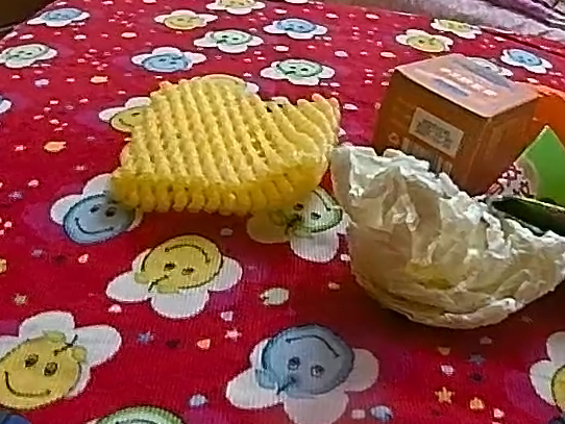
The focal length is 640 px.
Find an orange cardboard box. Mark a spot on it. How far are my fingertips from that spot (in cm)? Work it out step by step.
Where the fingertips would meet: pixel (289, 402), depth ≈ 13.1 cm
Orange cardboard box: pixel (457, 113), depth ≈ 22.2 cm
Ahead = object depth − fingertip depth = 22.2 − 13.1 = 9.1 cm
Right of the fingertips ≈ 6.0 cm
Down from the fingertips ≈ -7.9 cm
Distance = √(ahead² + right² + down²) = √(9.1² + 6.0² + (-7.9)²) = 13.5 cm
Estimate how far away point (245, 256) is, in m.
0.215
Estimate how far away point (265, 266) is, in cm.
21.2
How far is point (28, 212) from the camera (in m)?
0.223
